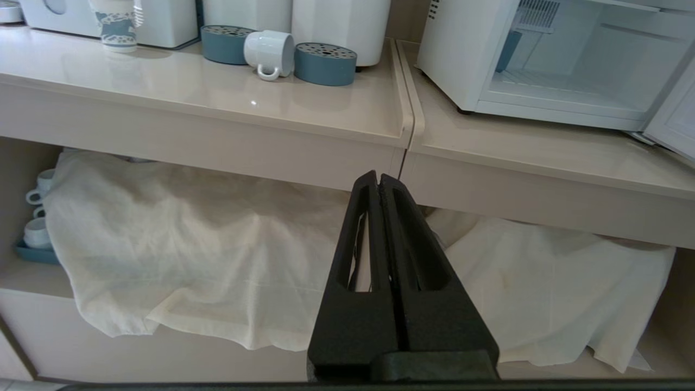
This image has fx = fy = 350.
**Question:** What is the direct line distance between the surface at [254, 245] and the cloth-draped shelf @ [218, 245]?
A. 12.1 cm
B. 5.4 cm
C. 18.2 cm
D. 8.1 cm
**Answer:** D.

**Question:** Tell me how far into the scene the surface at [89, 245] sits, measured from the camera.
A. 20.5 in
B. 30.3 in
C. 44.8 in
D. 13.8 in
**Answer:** B.

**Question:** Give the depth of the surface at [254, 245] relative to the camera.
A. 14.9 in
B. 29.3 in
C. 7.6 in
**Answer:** B.

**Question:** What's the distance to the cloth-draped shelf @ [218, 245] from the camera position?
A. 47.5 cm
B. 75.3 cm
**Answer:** B.

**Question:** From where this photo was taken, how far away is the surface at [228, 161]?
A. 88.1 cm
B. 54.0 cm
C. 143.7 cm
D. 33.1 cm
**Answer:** B.

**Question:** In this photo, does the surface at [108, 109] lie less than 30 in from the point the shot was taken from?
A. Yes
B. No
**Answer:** A.

